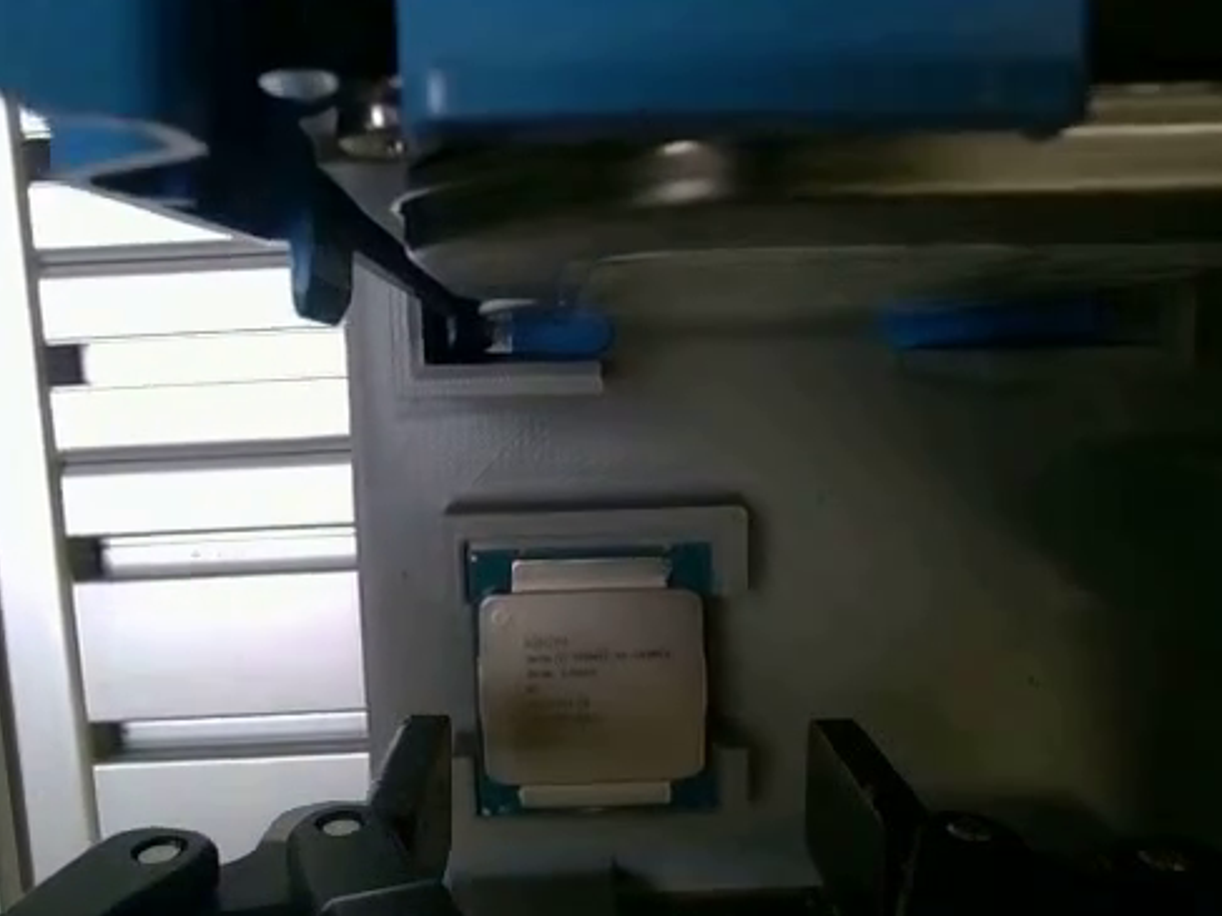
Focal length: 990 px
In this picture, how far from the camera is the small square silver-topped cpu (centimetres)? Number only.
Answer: 18.4
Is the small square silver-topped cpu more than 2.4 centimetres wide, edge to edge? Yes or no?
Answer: Yes
